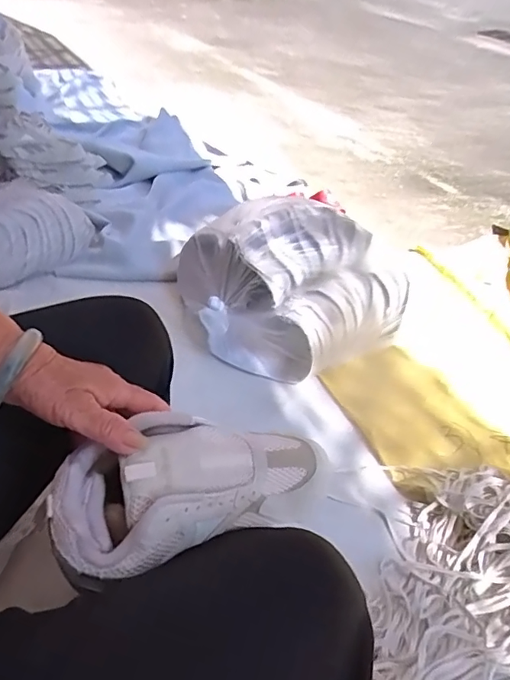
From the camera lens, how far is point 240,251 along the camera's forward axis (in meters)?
0.99

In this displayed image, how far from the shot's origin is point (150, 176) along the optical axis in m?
1.58

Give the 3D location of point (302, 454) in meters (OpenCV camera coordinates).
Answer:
(0.041, 0.099, 0.442)

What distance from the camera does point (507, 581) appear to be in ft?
2.27

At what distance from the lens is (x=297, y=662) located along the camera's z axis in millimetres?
315

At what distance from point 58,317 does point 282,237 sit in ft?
2.05

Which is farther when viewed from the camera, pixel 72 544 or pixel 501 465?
pixel 501 465

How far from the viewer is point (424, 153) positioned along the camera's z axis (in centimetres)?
209.0

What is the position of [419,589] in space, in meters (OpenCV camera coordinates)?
(0.229, 0.347, 0.713)

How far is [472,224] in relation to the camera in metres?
1.70

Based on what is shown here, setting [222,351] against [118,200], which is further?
[118,200]

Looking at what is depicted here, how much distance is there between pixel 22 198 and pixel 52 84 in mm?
1316

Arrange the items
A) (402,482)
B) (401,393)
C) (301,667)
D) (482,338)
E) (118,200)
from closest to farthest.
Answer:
(301,667), (402,482), (401,393), (482,338), (118,200)

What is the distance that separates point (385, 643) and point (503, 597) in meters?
0.17

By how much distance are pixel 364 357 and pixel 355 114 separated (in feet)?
6.46

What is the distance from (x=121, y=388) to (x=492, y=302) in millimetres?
1224

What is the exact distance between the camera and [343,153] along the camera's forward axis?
2.06 m

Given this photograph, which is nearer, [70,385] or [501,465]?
[70,385]

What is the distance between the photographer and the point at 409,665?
61.5 centimetres

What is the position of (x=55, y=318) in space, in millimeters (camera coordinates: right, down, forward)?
(-189, -20, 484)

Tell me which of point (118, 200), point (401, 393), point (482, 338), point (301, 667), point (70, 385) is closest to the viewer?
point (301, 667)

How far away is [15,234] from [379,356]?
83.0 cm

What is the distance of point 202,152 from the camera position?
181.8 centimetres
